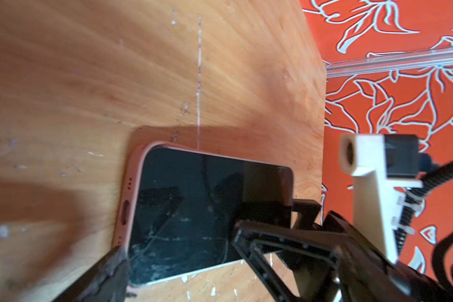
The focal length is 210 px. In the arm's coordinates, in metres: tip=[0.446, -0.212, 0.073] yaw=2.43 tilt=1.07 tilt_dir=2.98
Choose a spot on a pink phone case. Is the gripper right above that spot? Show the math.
Pink phone case: pixel (132, 202)
Going straight down, the gripper lands at: (154, 231)
Gap right in the picture ~ -0.012 m
Gap up in the picture ~ 0.017 m
Picture right, in the arm's axes = (cos(yaw), sin(yaw)) = (cos(2.43), sin(2.43)) = (-0.757, 0.653)
Picture up, in the arm's axes = (-sin(yaw), cos(yaw)) = (-0.653, -0.757)
Move = gap right * picture right + gap up * picture up = -0.012 * (-0.757, 0.653) + 0.017 * (-0.653, -0.757) = (-0.002, -0.021) m
Target = tip + move = (0.446, -0.212) + (-0.002, -0.021) = (0.444, -0.233) m
Distance to move = sqrt((-0.002)**2 + (-0.021)**2) = 0.021 m
Lined up (within 0.02 m)? 0.021 >= 0.02, so no
